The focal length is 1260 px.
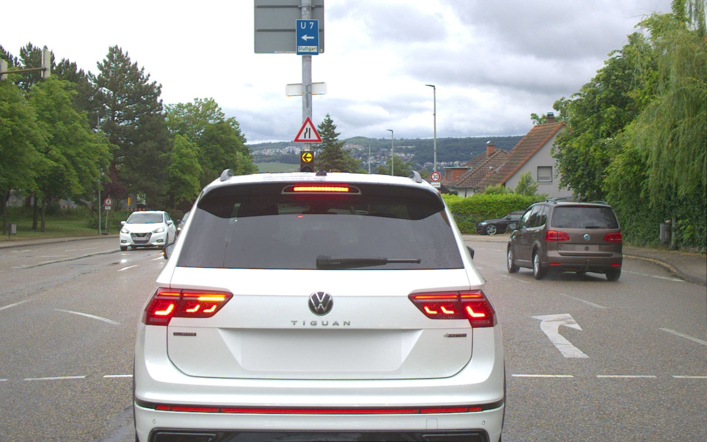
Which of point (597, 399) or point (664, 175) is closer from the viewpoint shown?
point (597, 399)

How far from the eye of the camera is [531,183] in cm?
7629

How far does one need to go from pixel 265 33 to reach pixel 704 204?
14328mm

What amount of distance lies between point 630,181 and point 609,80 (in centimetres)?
618

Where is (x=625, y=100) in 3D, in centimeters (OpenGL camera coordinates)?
(1042, 438, -4791)

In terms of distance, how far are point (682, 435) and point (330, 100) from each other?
27.7 meters

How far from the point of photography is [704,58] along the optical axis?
3402 centimetres

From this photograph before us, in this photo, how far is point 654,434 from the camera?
28.1ft

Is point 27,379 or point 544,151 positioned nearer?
point 27,379

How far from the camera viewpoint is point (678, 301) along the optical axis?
20.4m

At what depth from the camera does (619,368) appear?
11929mm

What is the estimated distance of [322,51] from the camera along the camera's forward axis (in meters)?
35.6

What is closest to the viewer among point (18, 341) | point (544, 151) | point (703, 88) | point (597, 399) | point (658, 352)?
point (597, 399)

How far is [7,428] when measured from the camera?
28.2ft

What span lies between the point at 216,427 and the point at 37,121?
6242 cm

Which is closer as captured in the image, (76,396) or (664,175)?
(76,396)

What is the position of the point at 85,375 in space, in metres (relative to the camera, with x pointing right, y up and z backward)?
(-2.35, -1.39, -11.14)

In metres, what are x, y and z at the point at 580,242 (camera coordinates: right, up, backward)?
(4.47, -0.50, -24.61)

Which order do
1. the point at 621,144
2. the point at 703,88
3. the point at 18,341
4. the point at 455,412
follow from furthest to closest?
1. the point at 621,144
2. the point at 703,88
3. the point at 18,341
4. the point at 455,412

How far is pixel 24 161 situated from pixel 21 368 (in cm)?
5807

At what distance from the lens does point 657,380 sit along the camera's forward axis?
11.0 meters

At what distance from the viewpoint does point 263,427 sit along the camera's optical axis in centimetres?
550

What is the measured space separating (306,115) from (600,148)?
52.9ft
